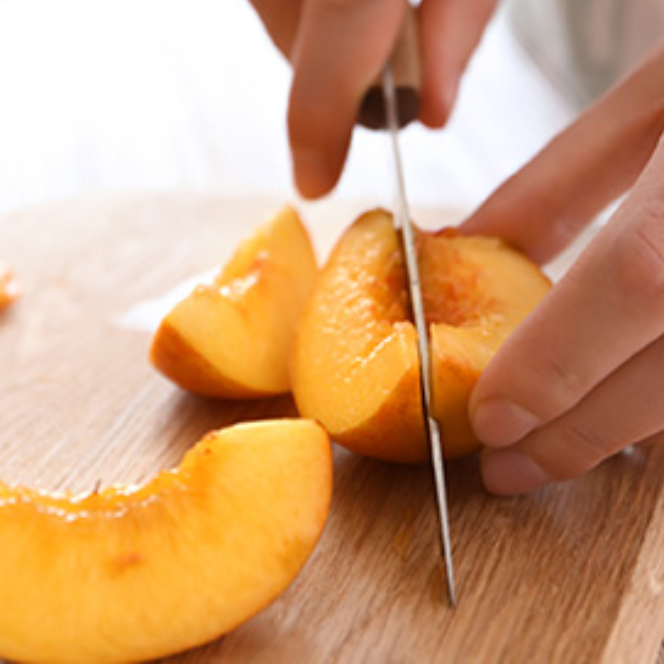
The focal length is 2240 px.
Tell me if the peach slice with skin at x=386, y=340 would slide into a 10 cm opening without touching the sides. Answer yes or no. yes
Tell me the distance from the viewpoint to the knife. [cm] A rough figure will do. approx. 52 cm
